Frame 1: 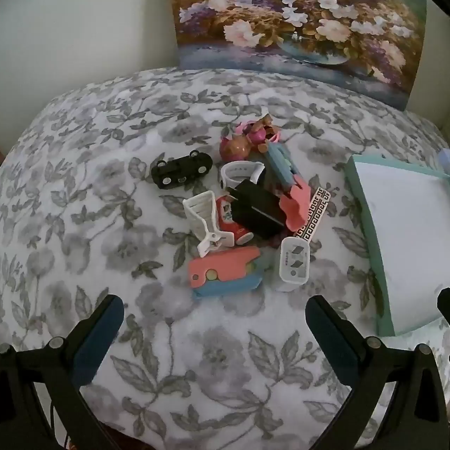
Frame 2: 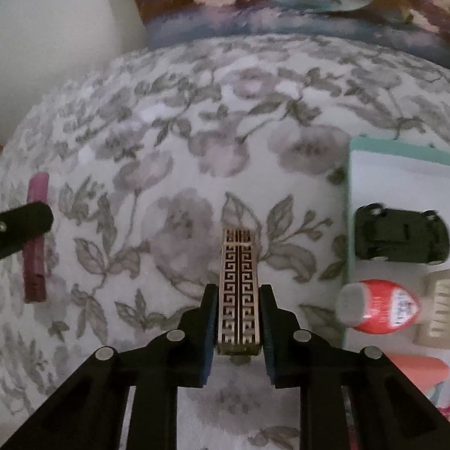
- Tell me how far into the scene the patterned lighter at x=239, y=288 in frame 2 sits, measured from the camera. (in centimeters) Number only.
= 10.9
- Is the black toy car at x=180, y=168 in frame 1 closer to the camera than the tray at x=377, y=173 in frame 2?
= no
